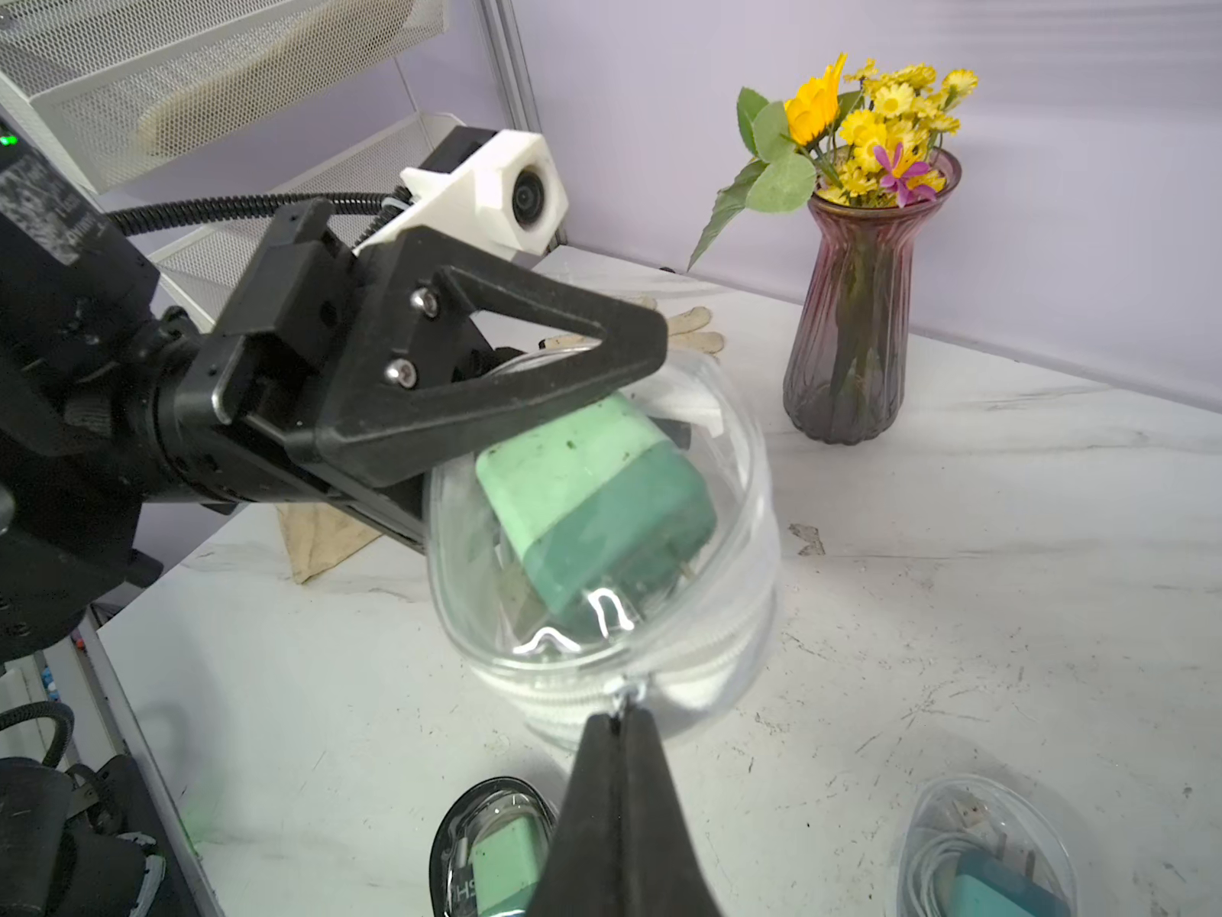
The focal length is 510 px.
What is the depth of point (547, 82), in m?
0.68
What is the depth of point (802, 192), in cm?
33.9
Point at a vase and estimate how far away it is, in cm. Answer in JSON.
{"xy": [845, 371], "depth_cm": 43.2}
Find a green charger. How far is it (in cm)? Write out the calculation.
Location: (595, 488)
Opposite edges: (560, 418), (649, 596)
Span in pixels = √((649 − 560)² + (596 − 418)²) = 199 px
True span ≈ 4.5 cm
Distance = focal length × true span ÷ span in pixels = 510 × 4.5 ÷ 199 = 11.5 cm
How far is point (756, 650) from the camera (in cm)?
10.1
